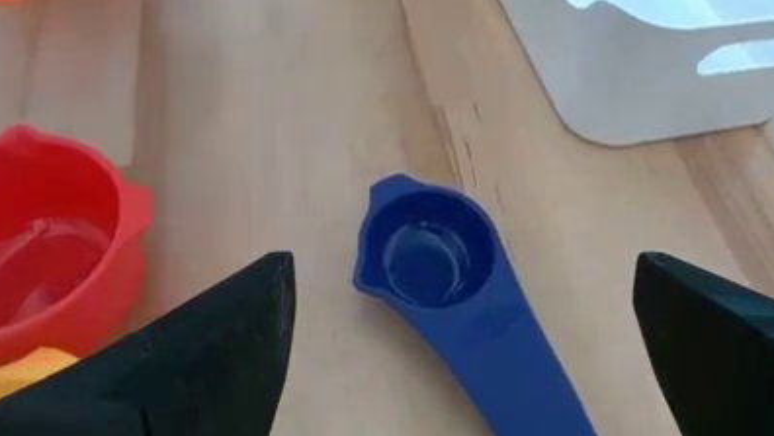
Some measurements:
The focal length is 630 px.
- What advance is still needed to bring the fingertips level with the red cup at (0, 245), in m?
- 0.117 metres.
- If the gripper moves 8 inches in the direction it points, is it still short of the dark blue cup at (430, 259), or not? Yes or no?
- No.
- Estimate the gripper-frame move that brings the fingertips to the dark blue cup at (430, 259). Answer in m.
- Left 0.005 metres, down 0.069 metres, forward 0.129 metres.
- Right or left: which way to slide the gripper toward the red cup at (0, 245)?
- Left.
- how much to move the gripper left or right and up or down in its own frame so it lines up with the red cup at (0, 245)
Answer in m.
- Left 0.169 metres, down 0.057 metres.
